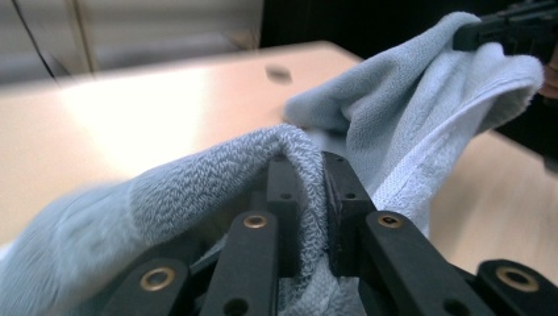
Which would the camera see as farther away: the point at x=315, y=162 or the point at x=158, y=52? point at x=158, y=52
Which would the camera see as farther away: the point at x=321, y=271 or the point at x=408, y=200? point at x=408, y=200
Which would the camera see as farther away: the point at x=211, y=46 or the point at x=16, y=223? point at x=211, y=46
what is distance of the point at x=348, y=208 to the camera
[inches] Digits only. 3
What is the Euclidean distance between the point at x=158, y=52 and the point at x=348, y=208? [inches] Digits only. 83
